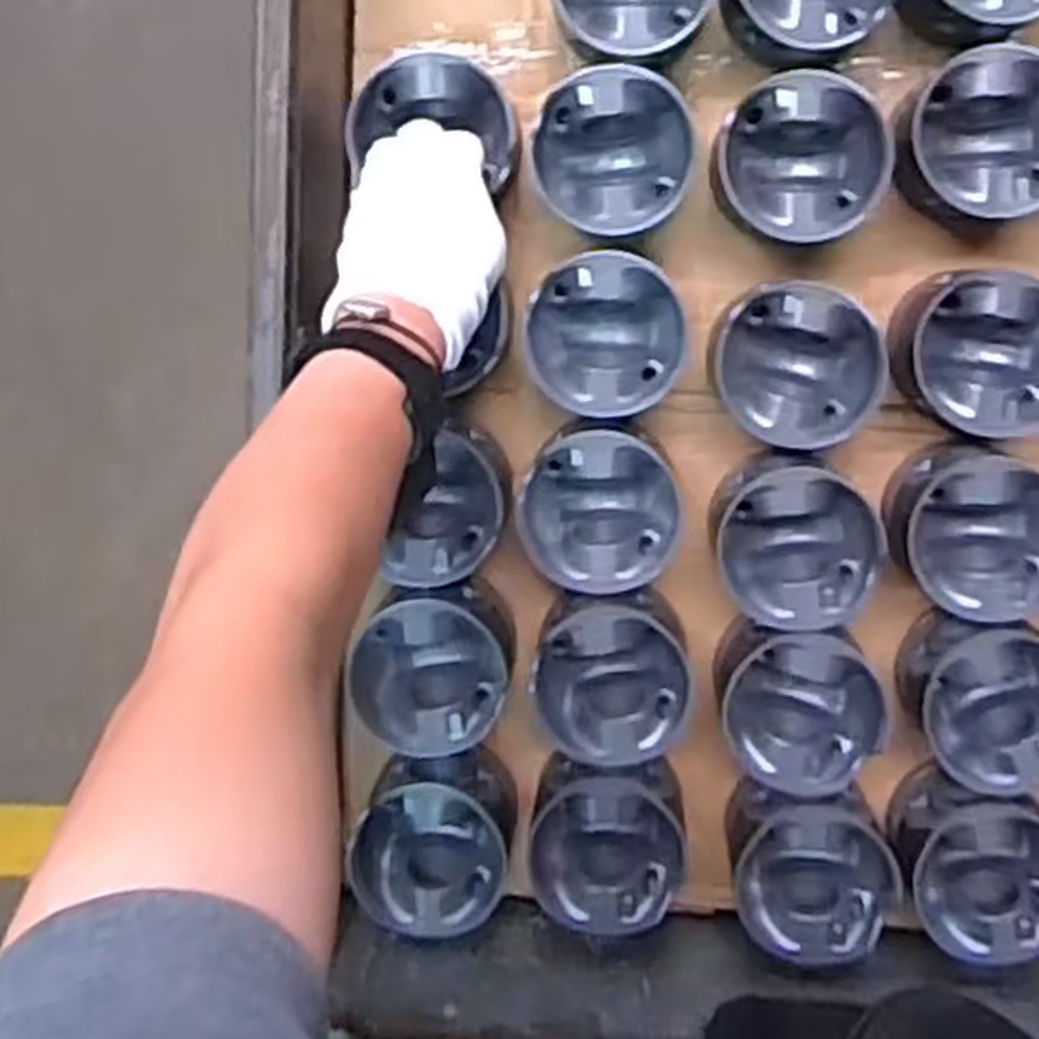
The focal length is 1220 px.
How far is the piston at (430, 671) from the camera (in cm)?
70.8
